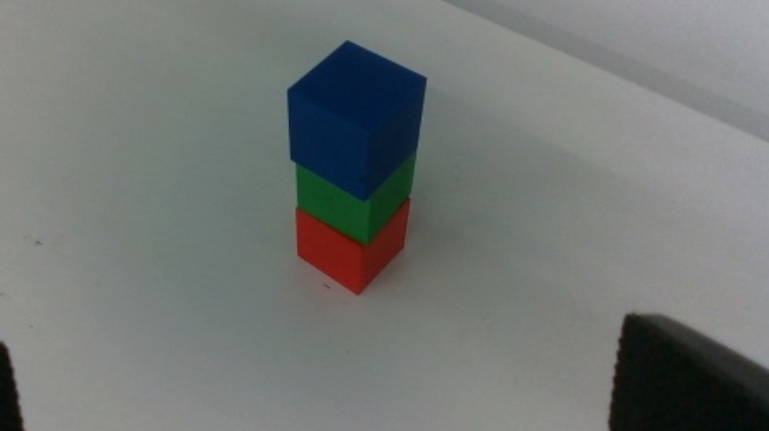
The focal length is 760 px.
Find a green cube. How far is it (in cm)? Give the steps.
Location: (355, 217)
Opposite edges: (301, 207), (407, 197)
Span in the image = sqrt((407 - 301)^2 + (207 - 197)^2) = 106 px
True span: about 6.0 cm
Distance from the camera = focal length * true span / span in the image = 760 * 6.0 / 106 = 43.0 cm
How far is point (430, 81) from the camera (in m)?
0.587
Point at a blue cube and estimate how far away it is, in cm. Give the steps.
Location: (355, 101)
Opposite edges: (320, 175), (387, 58)
Span in the image = sqrt((387 - 320)^2 + (175 - 58)^2) = 135 px
True span: about 6.7 cm
Distance from the camera = focal length * true span / span in the image = 760 * 6.7 / 135 = 37.7 cm
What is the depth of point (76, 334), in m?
0.446
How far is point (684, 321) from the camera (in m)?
0.452
